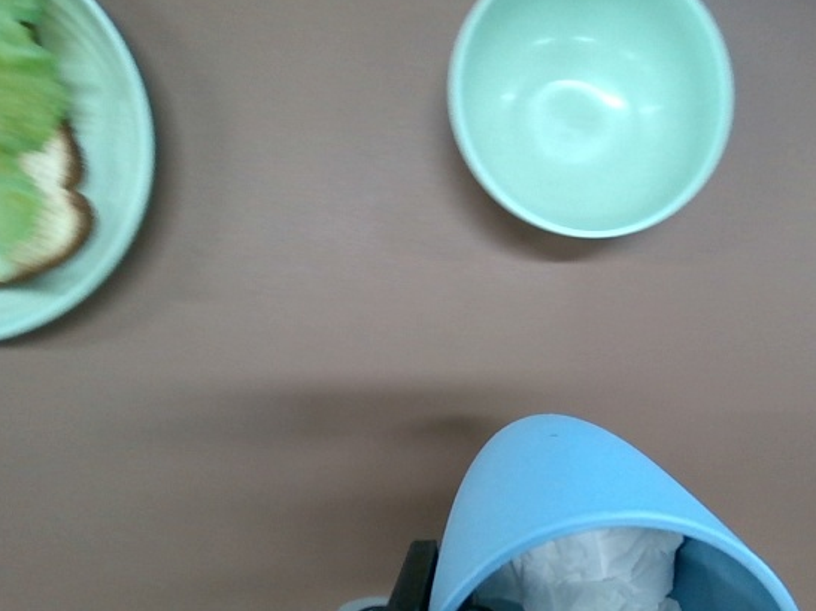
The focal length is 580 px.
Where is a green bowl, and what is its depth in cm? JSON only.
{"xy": [592, 97], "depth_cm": 31.2}
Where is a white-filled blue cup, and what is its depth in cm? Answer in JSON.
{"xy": [552, 477], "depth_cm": 13.9}
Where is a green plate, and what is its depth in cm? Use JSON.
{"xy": [111, 118], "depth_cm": 28.9}
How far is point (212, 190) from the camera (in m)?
0.306
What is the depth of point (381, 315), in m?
0.322
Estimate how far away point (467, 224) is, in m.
0.323
